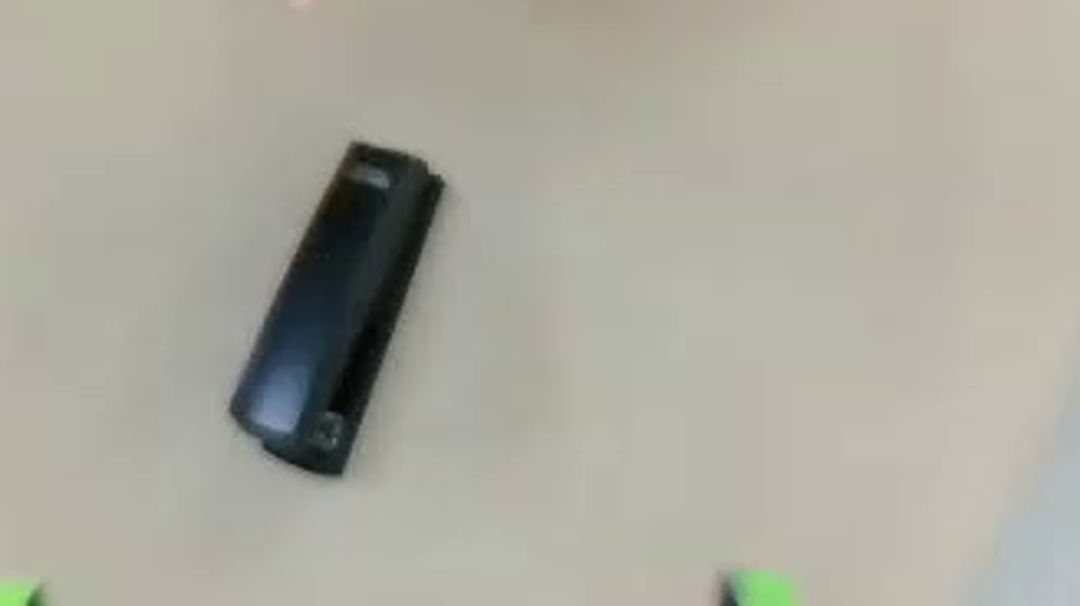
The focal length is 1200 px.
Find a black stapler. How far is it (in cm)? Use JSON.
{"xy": [321, 347], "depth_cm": 39.6}
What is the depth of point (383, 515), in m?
0.421
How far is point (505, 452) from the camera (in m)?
0.415
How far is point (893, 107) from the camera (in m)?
0.409
